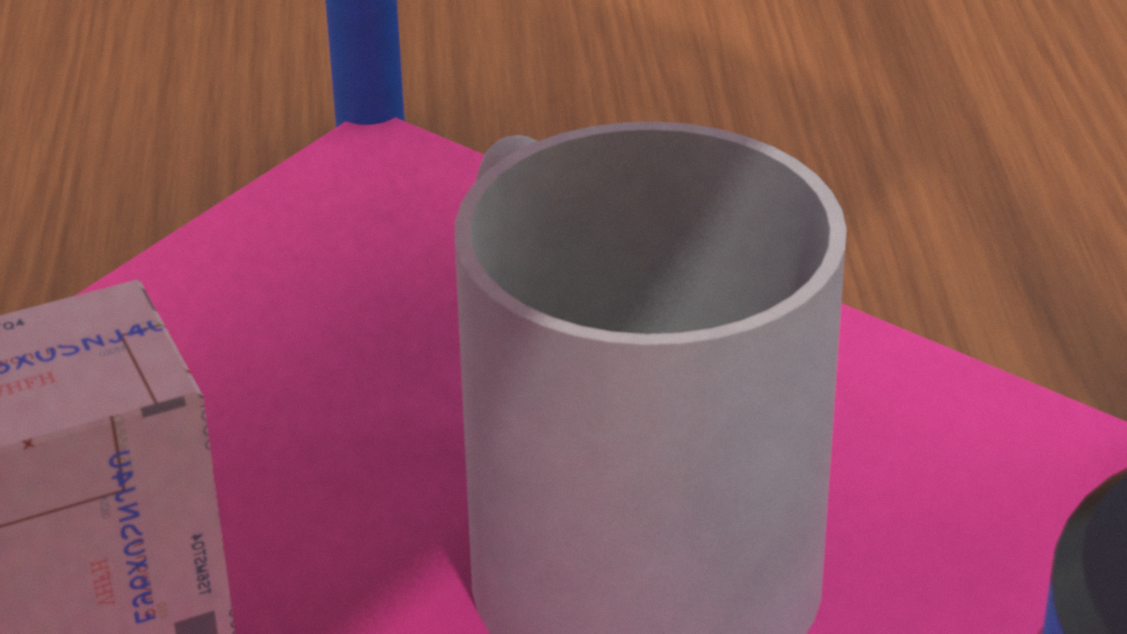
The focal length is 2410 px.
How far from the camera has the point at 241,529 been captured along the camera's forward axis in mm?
516

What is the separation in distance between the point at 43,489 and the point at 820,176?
11.37 inches

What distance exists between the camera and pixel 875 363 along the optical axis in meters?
0.559

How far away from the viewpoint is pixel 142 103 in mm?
675

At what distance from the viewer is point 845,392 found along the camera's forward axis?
1.807 ft

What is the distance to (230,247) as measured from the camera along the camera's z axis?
1.971 feet

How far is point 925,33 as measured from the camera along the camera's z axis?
70.0cm

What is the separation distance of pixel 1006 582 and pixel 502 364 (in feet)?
0.420

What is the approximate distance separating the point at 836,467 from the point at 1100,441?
60 millimetres

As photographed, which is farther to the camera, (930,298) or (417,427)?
(930,298)

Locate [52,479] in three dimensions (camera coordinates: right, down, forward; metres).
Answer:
(-0.086, 0.028, 0.407)

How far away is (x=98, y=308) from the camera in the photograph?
0.430 m

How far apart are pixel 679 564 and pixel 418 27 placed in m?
0.294

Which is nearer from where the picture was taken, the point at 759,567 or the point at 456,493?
the point at 759,567

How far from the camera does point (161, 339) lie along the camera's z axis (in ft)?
1.386

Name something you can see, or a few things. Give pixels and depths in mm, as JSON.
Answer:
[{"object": "mug", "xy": [648, 425], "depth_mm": 431}]

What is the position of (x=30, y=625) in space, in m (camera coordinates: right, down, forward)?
(-0.094, 0.054, 0.422)

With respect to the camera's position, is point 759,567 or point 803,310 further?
point 759,567
